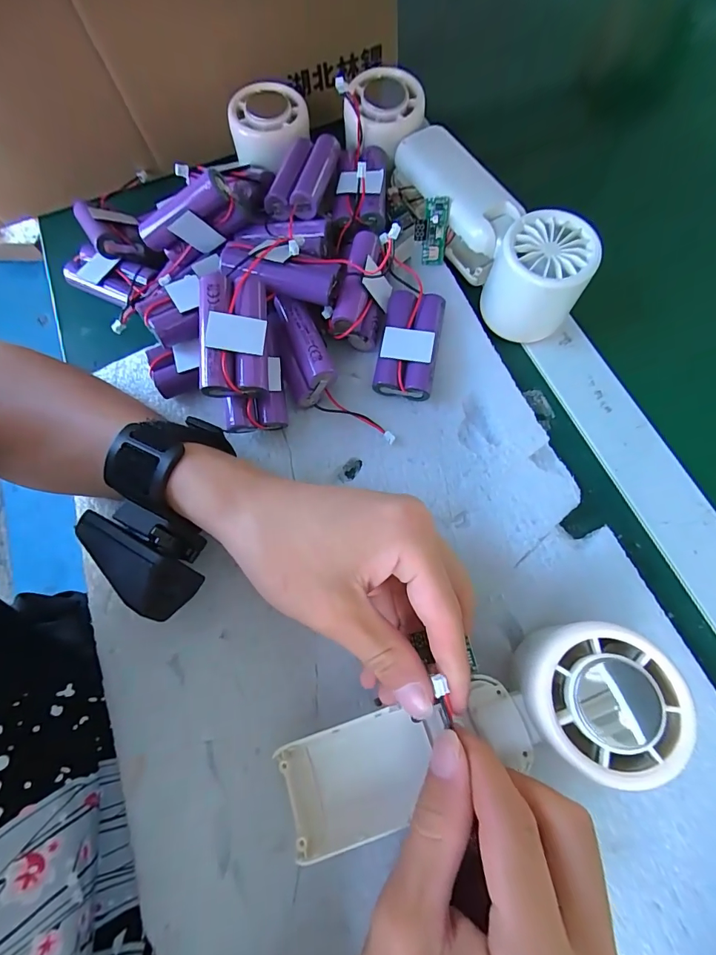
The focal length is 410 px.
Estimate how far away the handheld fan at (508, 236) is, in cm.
27.6
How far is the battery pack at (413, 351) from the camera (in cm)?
26.0
